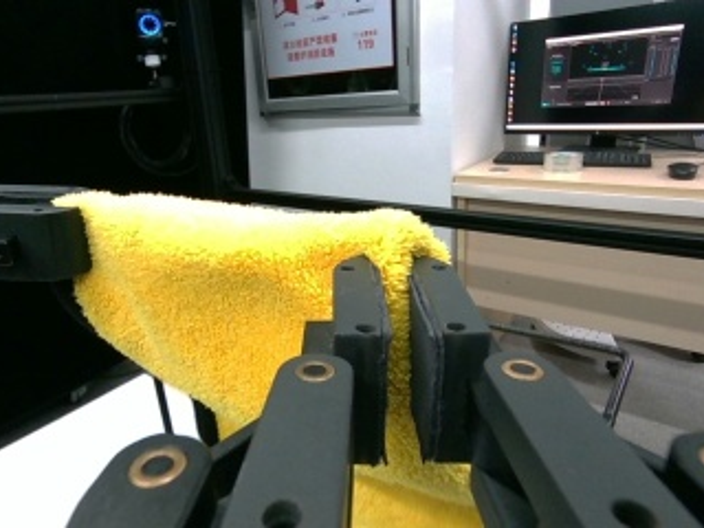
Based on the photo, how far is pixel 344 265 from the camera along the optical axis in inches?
3.69

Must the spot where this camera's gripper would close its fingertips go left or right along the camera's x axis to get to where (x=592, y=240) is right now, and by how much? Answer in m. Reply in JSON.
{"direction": "right", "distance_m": 0.469}

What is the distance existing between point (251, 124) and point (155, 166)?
418 millimetres

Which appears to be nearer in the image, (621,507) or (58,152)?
(621,507)

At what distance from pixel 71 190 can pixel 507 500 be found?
0.167 metres

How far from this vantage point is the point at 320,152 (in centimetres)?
164.7

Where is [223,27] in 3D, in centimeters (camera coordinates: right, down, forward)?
(-39.2, -72.1, 144.4)

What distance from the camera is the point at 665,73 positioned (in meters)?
1.397

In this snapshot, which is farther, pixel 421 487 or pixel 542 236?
pixel 542 236

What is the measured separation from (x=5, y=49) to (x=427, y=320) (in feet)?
4.822

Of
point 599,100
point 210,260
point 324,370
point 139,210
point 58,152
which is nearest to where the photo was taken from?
point 324,370

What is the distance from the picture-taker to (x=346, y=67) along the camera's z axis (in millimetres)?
1483

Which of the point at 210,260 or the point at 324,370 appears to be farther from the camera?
the point at 210,260

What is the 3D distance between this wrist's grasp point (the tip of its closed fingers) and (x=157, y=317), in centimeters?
8.2

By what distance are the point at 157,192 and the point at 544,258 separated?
1229 millimetres

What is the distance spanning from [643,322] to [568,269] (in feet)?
0.760

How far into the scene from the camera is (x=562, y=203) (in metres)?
1.246

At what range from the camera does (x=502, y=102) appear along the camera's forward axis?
1.661 m

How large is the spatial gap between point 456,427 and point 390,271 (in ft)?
0.102

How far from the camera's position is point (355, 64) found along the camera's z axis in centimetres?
146.2

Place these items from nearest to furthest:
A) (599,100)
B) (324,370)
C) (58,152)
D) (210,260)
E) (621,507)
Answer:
(621,507) < (324,370) < (210,260) < (58,152) < (599,100)

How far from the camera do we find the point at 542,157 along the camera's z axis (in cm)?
151.5

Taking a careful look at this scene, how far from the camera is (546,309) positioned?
4.703ft

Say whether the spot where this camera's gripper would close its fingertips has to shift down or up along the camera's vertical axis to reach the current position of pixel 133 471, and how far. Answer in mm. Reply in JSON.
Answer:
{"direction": "down", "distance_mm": 17}

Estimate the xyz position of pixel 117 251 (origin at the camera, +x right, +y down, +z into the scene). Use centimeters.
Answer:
(-7.5, -0.4, 15.2)

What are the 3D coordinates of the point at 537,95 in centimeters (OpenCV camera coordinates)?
(63.0, -57.1, 162.2)

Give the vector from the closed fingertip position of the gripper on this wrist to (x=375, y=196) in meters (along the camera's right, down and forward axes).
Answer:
(0.068, -0.228, 1.468)
